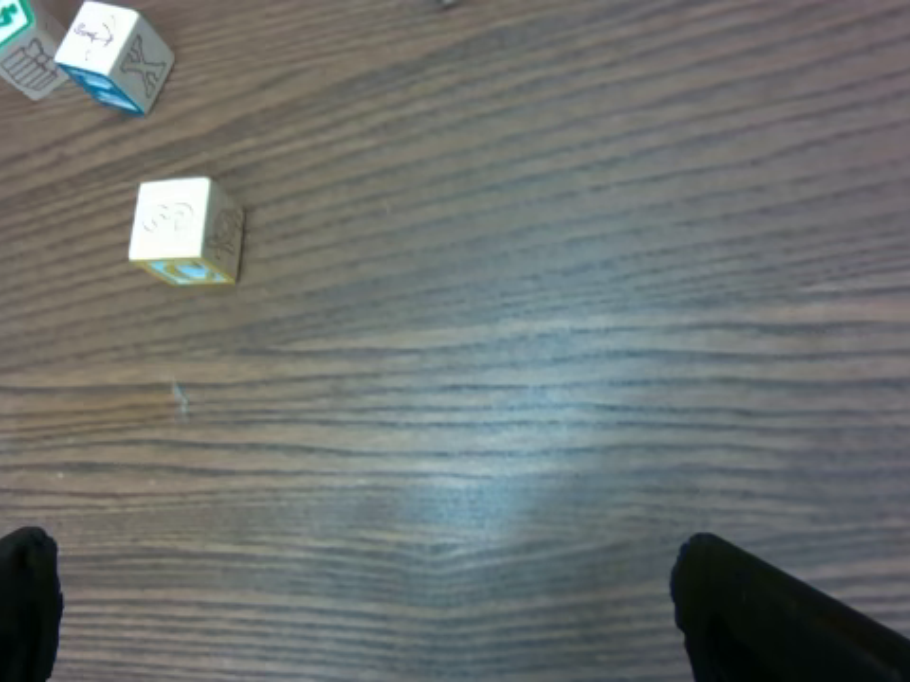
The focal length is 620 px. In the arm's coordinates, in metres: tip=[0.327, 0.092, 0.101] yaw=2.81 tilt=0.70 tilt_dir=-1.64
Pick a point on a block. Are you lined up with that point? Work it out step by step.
Block: pixel (114, 55)
Where the gripper would land if lowered vertically: (456, 525)
Gap right in the picture ~ -0.129 m
Gap up in the picture ~ 0.180 m
Picture right, in the arm's axes = (cos(yaw), sin(yaw)) = (cos(2.81), sin(2.81)) = (-0.946, 0.326)
Picture up, in the arm's axes = (-sin(yaw), cos(yaw)) = (-0.326, -0.946)
Move = gap right * picture right + gap up * picture up = -0.129 * (-0.946, 0.326) + 0.180 * (-0.326, -0.946) = (0.063, -0.212) m
Goal = tip + move = (0.327, 0.092) + (0.063, -0.212) = (0.390, -0.120) m
Length of the move = sqrt(0.063**2 + (-0.212)**2) = 0.221 m
Lined up (within 0.02 m)? 0.221 >= 0.02, so no
